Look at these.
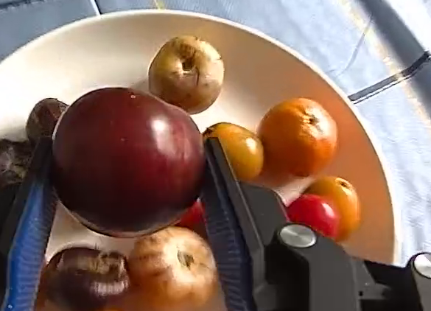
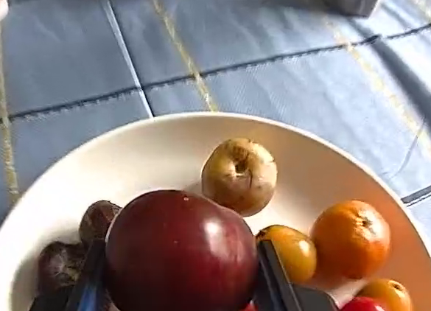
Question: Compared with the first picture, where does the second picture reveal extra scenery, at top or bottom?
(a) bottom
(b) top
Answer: b

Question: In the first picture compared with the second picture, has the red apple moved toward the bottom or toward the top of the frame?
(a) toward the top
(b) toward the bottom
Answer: a

